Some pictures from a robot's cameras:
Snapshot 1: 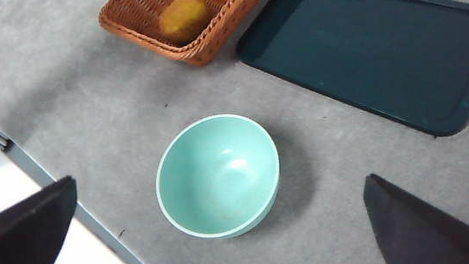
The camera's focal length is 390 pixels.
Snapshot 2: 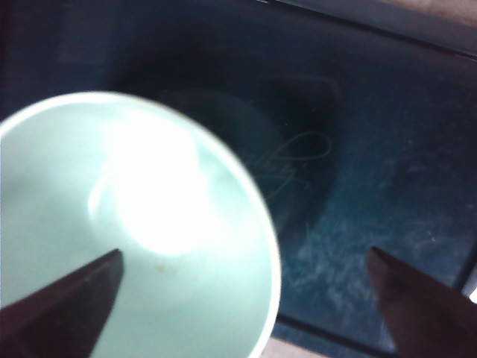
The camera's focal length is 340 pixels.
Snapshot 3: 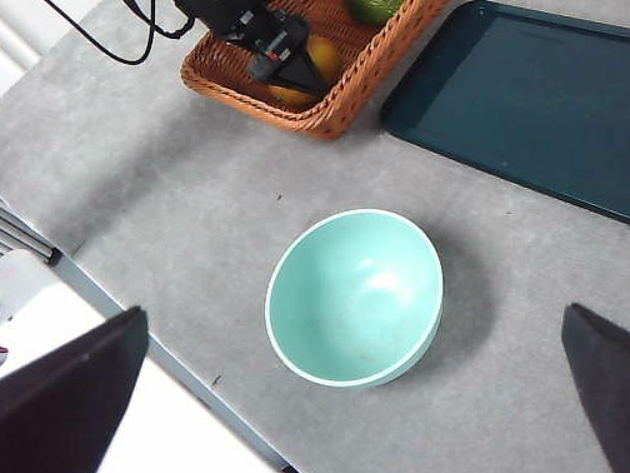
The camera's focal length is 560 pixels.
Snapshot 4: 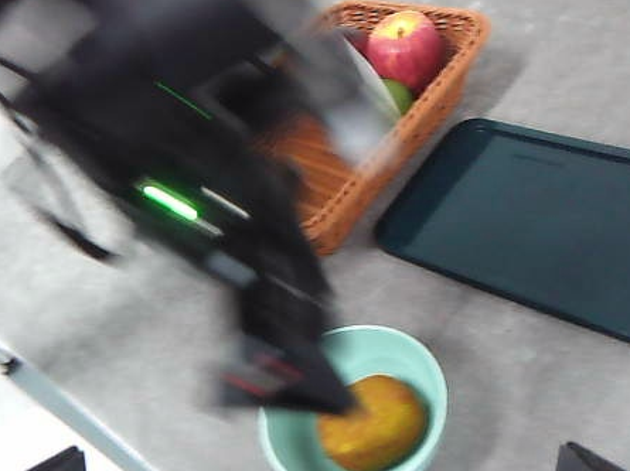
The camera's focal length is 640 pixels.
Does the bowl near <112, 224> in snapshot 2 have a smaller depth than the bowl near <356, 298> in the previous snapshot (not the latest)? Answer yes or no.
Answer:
Yes
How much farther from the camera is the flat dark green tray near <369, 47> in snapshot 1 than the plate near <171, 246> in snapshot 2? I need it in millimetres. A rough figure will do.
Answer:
264 millimetres
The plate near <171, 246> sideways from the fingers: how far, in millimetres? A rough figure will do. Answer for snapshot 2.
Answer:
Left 39 millimetres
